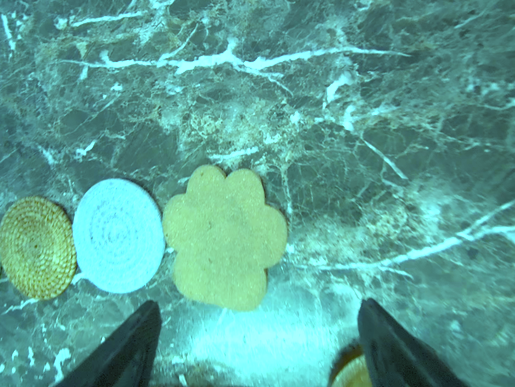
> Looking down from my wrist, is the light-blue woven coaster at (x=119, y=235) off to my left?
Yep.
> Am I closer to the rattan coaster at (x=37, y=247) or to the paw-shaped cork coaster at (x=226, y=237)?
paw-shaped cork coaster
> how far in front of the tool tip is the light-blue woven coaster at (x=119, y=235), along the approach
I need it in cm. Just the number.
12.6
